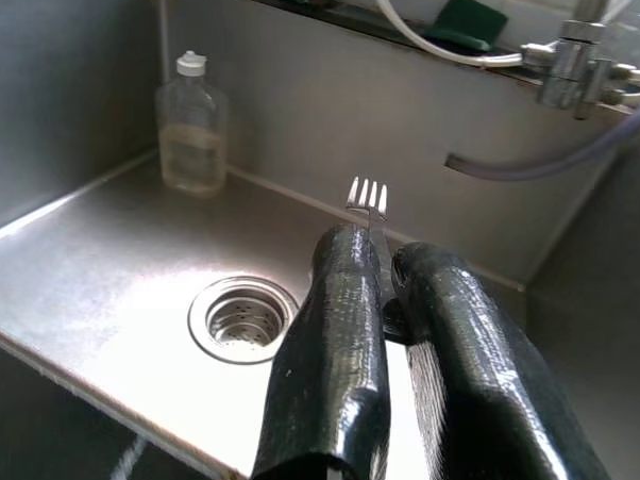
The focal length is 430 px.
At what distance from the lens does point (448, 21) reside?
0.416 m

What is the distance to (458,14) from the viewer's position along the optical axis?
1.365ft

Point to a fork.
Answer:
(366, 203)

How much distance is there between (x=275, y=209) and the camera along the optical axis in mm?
551

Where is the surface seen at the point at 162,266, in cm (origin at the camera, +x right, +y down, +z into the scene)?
(-16.6, 2.8, 44.8)

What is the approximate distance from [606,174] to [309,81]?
31.3 centimetres

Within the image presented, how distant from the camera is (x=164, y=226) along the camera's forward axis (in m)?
0.495

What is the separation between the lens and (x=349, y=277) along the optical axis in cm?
7.1

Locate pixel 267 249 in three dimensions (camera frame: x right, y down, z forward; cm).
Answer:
(-6.1, 1.1, 49.5)

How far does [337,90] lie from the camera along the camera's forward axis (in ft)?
1.546

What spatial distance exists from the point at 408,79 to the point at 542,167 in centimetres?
16.1

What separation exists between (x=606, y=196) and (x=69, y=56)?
521 mm

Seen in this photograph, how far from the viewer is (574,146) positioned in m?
0.400

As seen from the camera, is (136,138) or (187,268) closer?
(187,268)

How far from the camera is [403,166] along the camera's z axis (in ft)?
1.589

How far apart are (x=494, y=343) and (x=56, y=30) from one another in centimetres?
48.3

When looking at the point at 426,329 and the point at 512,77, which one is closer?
the point at 426,329

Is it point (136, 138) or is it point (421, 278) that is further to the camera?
point (136, 138)

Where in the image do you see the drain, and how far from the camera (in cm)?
(245, 312), 43.9 cm
